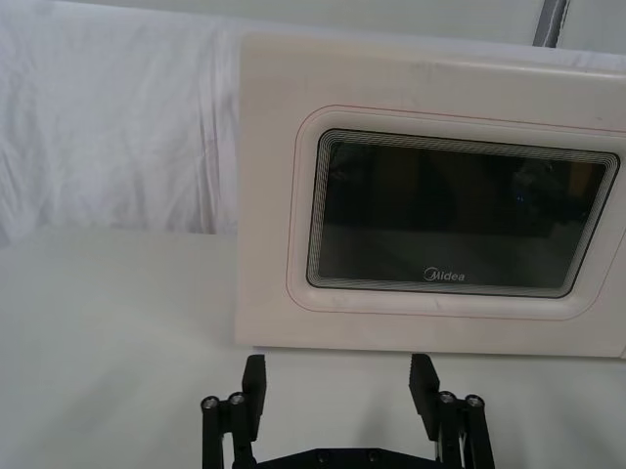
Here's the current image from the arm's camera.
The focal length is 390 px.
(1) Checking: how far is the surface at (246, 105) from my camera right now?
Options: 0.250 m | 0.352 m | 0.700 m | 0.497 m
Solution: 0.250 m
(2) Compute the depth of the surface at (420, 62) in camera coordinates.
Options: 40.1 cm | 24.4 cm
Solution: 24.4 cm
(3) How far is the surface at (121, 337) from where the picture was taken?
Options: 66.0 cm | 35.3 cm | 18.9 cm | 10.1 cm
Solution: 35.3 cm
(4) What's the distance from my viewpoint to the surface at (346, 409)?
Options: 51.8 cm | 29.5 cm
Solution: 29.5 cm
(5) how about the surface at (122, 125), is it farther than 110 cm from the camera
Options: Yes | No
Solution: No
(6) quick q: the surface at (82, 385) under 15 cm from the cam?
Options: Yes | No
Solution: No
